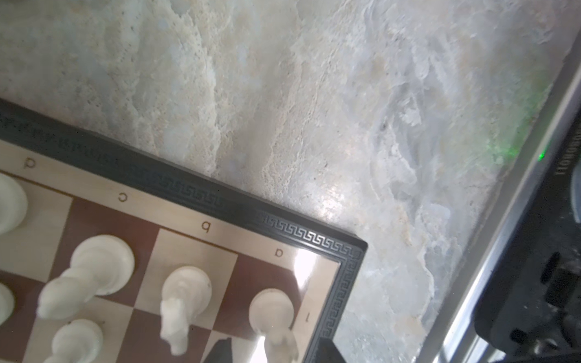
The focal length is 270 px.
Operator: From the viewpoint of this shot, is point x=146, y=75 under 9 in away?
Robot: yes
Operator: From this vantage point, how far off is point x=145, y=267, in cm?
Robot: Maybe 9.9 cm.
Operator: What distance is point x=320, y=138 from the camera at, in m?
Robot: Close to 0.124 m.
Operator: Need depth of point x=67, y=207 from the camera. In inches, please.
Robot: The camera is 3.6 in from point x=67, y=207.
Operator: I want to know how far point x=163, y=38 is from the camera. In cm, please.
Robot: 10.8 cm or so.
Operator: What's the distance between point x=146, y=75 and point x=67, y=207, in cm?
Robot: Approximately 5.5 cm.
